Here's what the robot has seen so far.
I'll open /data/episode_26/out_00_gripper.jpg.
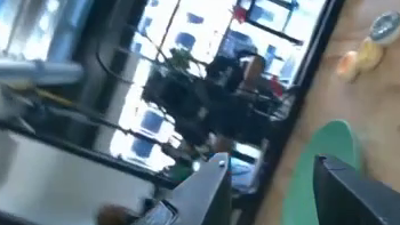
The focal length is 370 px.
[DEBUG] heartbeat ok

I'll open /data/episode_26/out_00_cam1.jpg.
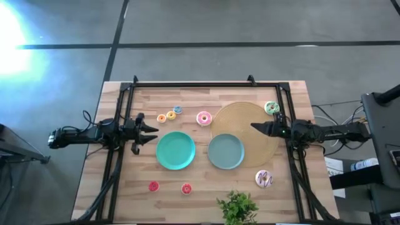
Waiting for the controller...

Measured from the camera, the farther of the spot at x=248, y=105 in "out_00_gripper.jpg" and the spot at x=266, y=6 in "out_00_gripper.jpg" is the spot at x=266, y=6 in "out_00_gripper.jpg".
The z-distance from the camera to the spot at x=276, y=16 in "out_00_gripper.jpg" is 3.6 m.
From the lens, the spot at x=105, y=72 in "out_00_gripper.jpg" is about 3.6 m away.
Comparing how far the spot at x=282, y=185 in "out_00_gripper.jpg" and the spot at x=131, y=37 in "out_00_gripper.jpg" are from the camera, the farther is the spot at x=131, y=37 in "out_00_gripper.jpg".
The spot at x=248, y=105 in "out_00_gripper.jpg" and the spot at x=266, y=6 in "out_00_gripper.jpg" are 3.1 m apart.
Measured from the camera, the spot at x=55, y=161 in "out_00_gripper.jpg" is 3.2 m away.
